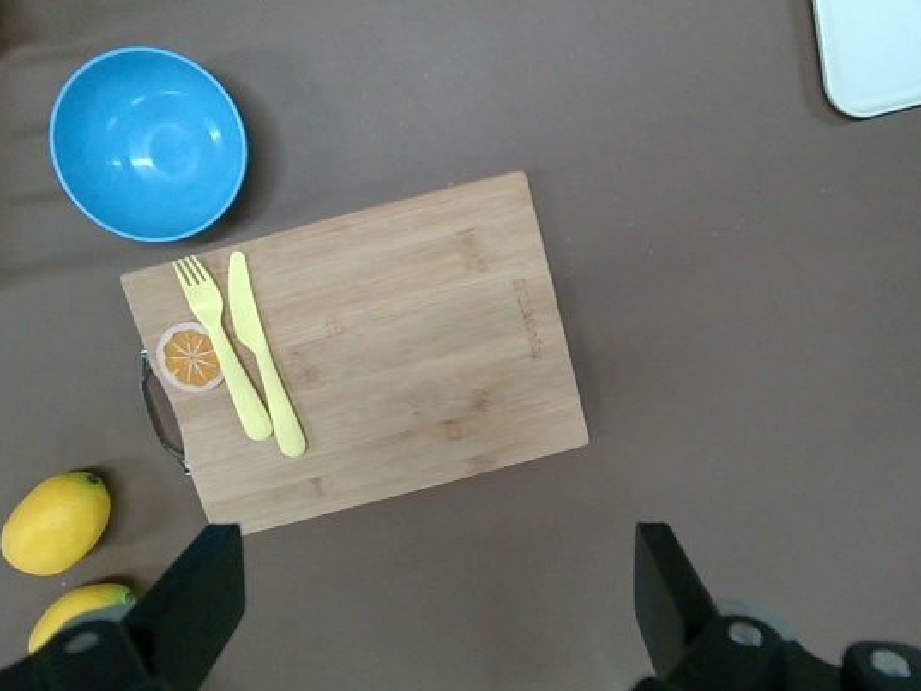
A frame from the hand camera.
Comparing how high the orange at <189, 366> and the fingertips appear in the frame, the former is higher.
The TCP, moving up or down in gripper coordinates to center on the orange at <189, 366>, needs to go 3.4 cm down.
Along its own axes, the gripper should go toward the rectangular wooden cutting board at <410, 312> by 4.8 cm left and 0.8 cm up.
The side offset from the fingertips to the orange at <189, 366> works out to 22.5 cm left.
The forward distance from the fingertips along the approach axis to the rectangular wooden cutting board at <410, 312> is 37.7 cm.
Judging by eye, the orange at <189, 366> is 53.2 cm from the camera.
